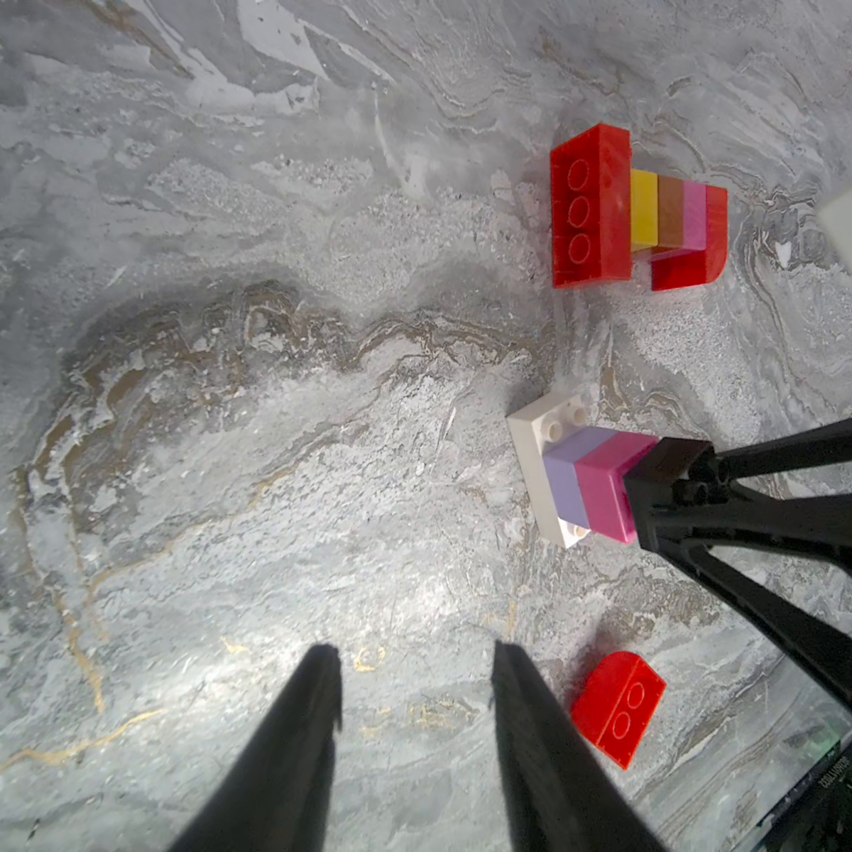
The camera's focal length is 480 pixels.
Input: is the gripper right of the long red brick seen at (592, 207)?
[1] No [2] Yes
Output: 1
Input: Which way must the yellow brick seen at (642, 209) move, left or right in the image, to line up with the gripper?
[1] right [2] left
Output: 2
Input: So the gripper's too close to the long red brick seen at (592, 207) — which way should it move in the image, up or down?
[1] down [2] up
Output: 1
